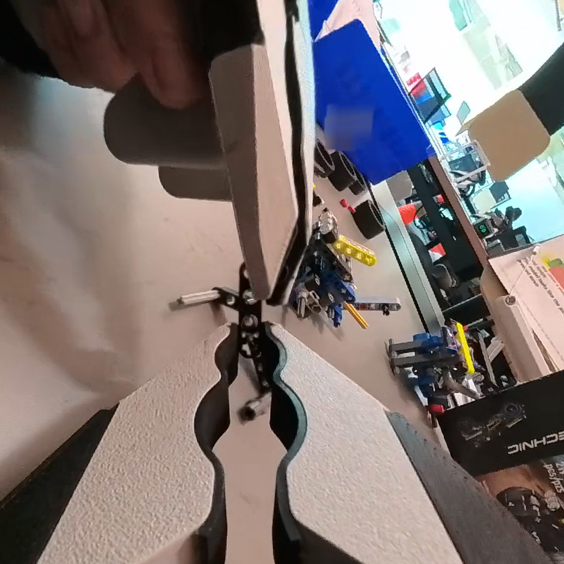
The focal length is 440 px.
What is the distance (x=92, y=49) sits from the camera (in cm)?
15.8

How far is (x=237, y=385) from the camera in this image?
20.5cm

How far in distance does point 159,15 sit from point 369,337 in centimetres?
31.6

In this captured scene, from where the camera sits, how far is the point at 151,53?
0.443ft

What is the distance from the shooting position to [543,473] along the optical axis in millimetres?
375

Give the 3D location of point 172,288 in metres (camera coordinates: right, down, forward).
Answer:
(-0.052, 0.006, 0.204)

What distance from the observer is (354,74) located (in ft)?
1.958

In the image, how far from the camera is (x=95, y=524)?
0.202 feet

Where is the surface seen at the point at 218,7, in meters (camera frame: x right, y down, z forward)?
(-0.017, -0.064, 0.122)

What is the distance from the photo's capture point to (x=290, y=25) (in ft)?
0.534

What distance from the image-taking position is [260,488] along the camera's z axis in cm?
17.9

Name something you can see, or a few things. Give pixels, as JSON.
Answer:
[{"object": "black perforated beam", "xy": [250, 341]}]
